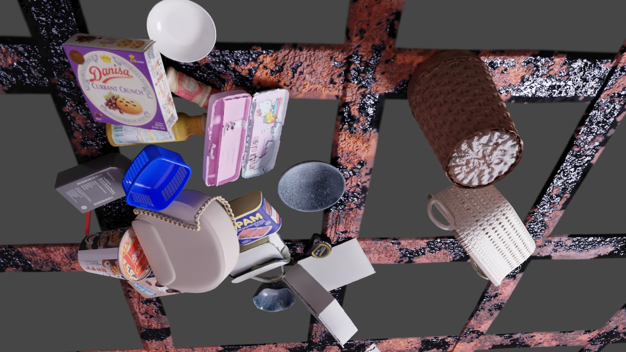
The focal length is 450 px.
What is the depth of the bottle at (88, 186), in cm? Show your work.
Edge pixels: (56, 190), (131, 160)
Actual span ≈ 15.7 cm
Span in pixels = √((131 - 56)² + (190 - 160)²) = 81 px
Distance from the camera = focal length · actual span / span in pixels = 450 · 15.7 / 81 = 87.2 cm
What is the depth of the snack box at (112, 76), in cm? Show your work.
Edge pixels: (64, 43), (170, 128)
Actual span ≈ 22.2 cm
Span in pixels = √((170 - 64)² + (128 - 43)²) = 136 px
Distance from the camera = focal length · actual span / span in pixels = 450 · 22.2 / 136 = 73.5 cm
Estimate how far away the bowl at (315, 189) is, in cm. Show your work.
Edge pixels: (277, 186), (345, 186)
Actual span ≈ 13.9 cm
Span in pixels = 345 - 277 = 68 px
Distance from the camera = focal length · actual span / span in pixels = 450 · 13.9 / 68 = 92.0 cm
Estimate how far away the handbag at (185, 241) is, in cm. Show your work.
Edge pixels: (133, 230), (236, 230)
Actual span ≈ 21.3 cm
Span in pixels = 236 - 133 = 103 px
Distance from the camera = focal length · actual span / span in pixels = 450 · 21.3 / 103 = 93.1 cm
